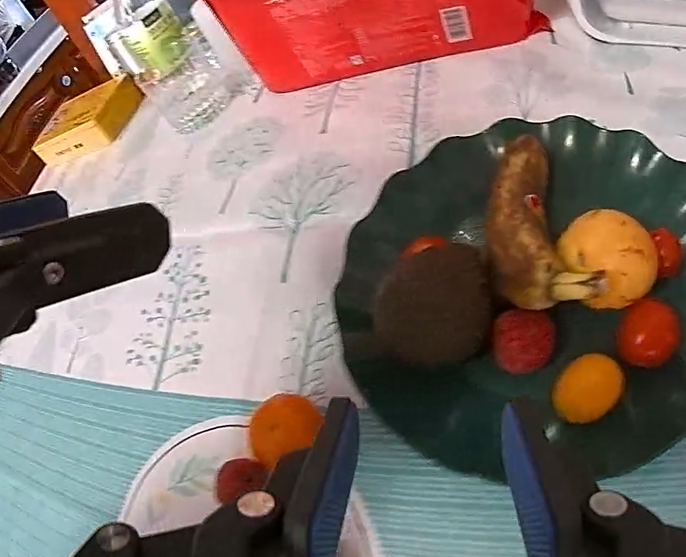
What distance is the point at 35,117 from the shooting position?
4.407 ft

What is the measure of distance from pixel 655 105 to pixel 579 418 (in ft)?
0.87

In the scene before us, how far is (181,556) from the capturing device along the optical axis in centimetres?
7.2

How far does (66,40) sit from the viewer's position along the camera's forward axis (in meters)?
1.42

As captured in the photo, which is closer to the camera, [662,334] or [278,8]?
[662,334]

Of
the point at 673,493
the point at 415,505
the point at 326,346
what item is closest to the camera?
the point at 673,493

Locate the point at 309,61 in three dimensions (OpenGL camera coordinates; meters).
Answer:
(-0.039, 0.211, -0.446)

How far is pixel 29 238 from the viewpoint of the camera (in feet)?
0.31

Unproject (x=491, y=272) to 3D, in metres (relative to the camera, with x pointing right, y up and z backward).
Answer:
(0.076, 0.003, -0.242)

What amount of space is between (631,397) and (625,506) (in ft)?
0.56

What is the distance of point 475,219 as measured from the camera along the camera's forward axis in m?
0.31

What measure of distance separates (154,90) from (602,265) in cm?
50.8

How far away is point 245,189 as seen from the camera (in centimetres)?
42.9

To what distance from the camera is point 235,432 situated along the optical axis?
0.999ft

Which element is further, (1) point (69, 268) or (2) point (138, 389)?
(2) point (138, 389)

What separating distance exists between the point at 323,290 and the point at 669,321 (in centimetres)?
21.9

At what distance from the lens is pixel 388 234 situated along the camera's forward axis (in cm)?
31.5

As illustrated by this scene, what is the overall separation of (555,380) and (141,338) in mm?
318

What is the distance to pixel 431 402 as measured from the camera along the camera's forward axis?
0.817 feet

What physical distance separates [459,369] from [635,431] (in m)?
0.10

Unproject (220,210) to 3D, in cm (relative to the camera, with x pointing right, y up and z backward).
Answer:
(-11.1, 6.0, -42.7)

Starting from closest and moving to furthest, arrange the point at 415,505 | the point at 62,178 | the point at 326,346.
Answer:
the point at 415,505, the point at 326,346, the point at 62,178

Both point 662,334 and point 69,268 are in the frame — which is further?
point 662,334
